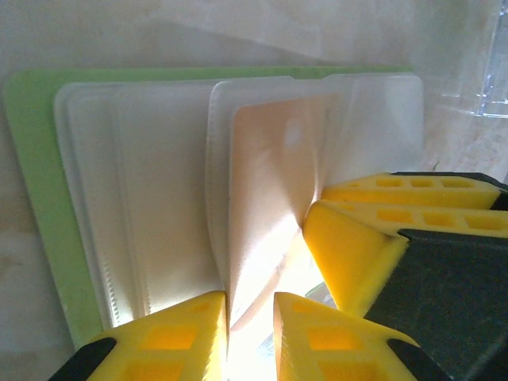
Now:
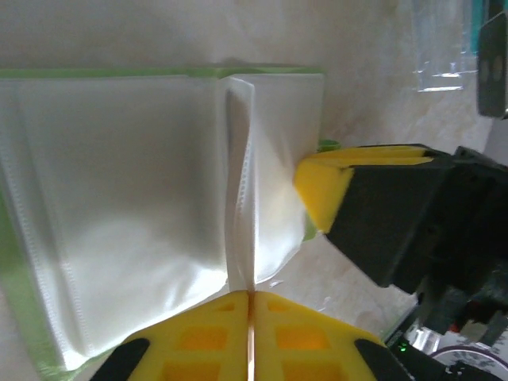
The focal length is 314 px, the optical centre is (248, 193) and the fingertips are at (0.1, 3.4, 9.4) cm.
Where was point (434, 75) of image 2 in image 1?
[495, 101]
